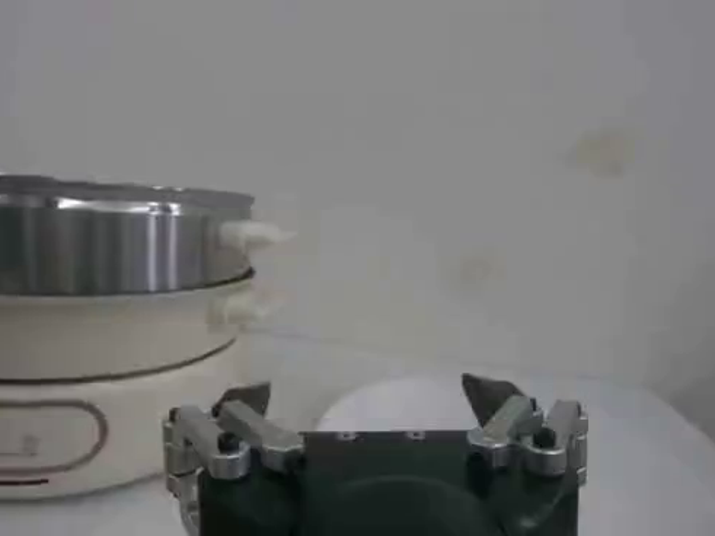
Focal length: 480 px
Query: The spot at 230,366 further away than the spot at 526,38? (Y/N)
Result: N
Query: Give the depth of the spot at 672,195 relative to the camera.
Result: 65.8 cm
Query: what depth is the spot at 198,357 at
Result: 37.6 cm
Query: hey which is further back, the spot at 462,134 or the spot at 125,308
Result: the spot at 462,134
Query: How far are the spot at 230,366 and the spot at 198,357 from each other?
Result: 4.4 cm
